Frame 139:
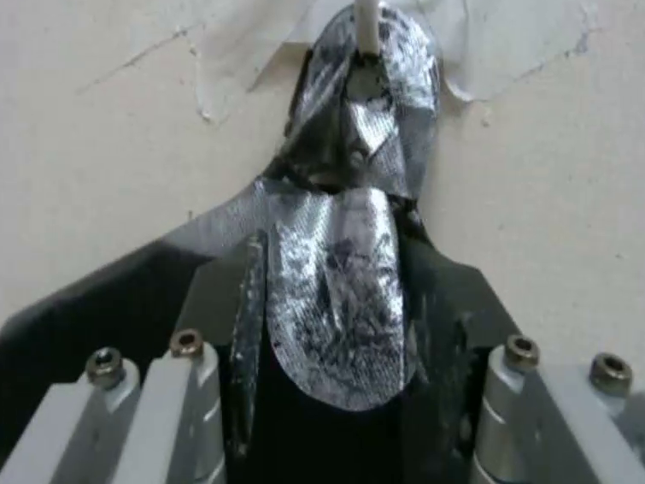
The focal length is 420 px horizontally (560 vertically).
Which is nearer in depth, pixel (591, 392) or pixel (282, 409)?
pixel (591, 392)
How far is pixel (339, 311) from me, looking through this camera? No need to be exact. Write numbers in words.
thirteen centimetres
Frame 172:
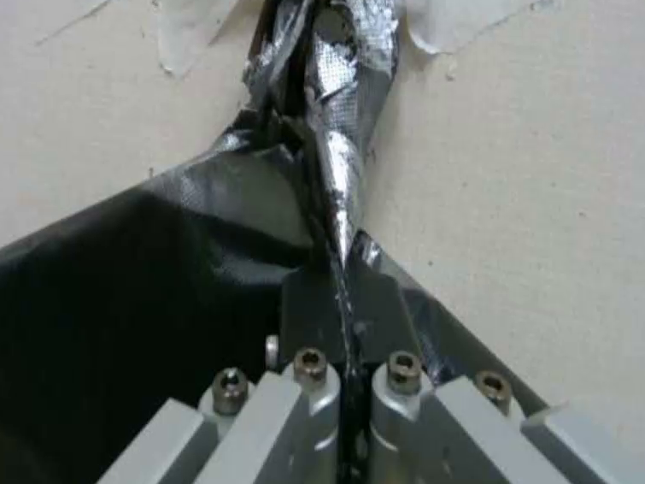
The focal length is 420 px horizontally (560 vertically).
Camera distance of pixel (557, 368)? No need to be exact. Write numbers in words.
sixteen centimetres
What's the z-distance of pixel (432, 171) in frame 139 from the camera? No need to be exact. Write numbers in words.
sixteen centimetres
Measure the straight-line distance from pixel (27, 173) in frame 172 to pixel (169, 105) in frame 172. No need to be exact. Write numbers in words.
eight centimetres
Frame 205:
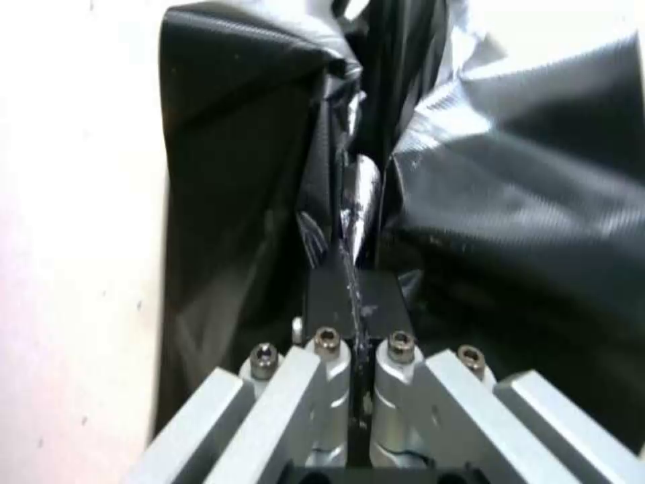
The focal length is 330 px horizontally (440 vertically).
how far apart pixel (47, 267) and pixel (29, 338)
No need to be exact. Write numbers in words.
five centimetres
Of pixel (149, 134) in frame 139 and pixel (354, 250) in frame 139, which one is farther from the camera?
pixel (149, 134) in frame 139
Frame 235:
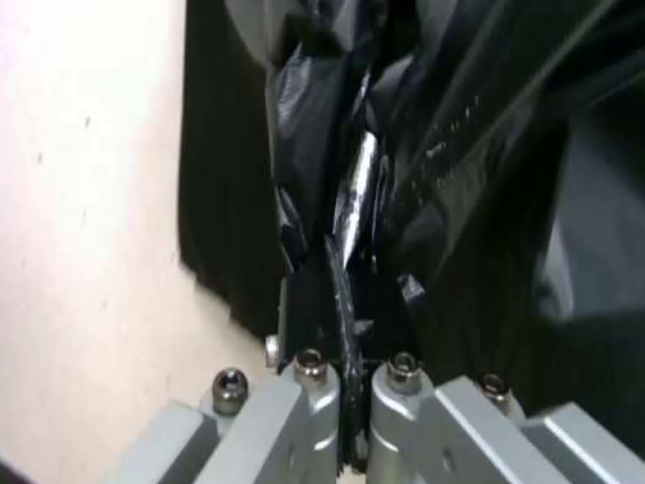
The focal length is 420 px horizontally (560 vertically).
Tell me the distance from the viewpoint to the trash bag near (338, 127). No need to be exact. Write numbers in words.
thirteen centimetres
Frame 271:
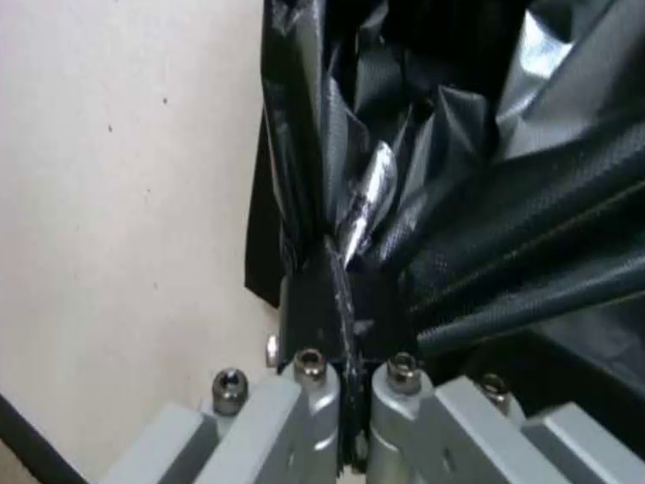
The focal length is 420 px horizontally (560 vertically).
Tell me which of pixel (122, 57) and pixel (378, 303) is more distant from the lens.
pixel (122, 57)
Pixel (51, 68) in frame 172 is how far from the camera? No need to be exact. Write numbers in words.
eighteen centimetres
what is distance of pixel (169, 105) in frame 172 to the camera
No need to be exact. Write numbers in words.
eighteen centimetres
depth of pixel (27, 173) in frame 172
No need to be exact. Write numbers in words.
nineteen centimetres
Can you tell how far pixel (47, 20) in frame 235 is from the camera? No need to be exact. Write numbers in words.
twenty-eight centimetres
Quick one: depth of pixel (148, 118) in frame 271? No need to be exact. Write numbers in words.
thirty-one centimetres
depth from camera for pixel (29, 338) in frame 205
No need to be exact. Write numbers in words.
twenty-eight centimetres
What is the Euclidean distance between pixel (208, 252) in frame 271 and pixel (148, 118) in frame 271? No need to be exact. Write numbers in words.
nine centimetres
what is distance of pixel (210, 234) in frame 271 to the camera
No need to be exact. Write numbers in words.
thirty-two centimetres
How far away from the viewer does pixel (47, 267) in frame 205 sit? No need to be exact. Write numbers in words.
twenty-eight centimetres
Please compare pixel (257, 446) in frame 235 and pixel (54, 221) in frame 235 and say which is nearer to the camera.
pixel (257, 446) in frame 235
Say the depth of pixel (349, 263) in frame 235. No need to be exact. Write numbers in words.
thirteen centimetres
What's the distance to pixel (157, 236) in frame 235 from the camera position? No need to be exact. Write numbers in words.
thirty-one centimetres
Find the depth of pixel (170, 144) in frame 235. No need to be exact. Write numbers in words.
twenty-seven centimetres
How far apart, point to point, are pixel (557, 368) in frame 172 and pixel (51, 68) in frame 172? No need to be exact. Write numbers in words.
twenty-three centimetres
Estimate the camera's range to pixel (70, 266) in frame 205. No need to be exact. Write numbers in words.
twenty-seven centimetres
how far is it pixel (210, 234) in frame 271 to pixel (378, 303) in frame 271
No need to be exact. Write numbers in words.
twenty-two centimetres
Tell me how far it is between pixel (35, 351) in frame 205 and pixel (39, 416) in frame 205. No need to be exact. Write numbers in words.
five centimetres
